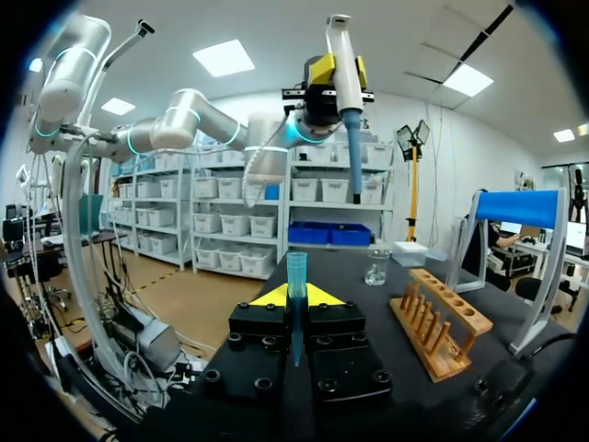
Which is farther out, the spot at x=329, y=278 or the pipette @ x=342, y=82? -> spot at x=329, y=278
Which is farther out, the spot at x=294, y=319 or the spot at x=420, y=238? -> spot at x=420, y=238
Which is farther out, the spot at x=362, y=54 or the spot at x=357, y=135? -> spot at x=362, y=54
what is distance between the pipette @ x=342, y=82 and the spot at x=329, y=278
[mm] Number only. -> 495
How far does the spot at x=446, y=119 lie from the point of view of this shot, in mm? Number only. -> 2117
